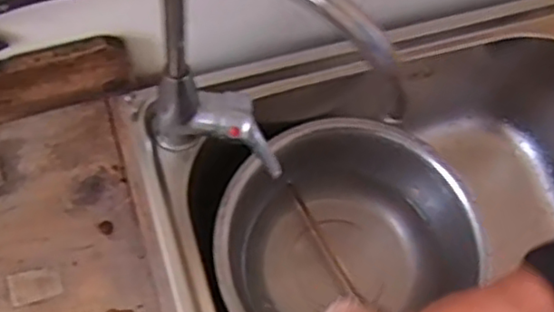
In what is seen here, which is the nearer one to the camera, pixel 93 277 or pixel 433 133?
pixel 93 277

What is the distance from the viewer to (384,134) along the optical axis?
2.345 feet

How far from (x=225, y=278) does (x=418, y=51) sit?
1.002ft

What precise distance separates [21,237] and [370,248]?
1.250ft

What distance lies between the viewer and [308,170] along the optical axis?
0.759 meters

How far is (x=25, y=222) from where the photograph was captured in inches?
22.10

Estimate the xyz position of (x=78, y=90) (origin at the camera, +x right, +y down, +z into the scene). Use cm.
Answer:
(-17.6, -5.8, 58.3)

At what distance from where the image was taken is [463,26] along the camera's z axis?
2.216 feet

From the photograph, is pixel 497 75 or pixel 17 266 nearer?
pixel 17 266

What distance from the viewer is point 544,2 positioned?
2.235 feet

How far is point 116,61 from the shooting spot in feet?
1.862

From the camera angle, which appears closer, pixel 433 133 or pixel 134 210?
pixel 134 210

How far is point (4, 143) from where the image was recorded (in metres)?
0.585

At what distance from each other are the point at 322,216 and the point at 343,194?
36 mm

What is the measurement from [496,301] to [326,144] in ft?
1.366

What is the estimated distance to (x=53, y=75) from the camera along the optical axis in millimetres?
551

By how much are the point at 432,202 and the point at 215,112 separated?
29.9 centimetres

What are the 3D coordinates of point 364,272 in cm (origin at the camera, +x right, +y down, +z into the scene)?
(9.9, 13.2, 74.2)

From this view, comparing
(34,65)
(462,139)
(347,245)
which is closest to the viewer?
(34,65)

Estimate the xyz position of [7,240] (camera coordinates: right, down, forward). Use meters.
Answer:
(-0.229, 0.072, 0.554)

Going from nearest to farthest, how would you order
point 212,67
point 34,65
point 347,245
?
point 34,65, point 212,67, point 347,245

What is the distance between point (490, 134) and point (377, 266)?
8.94 inches

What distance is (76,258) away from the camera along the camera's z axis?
553mm
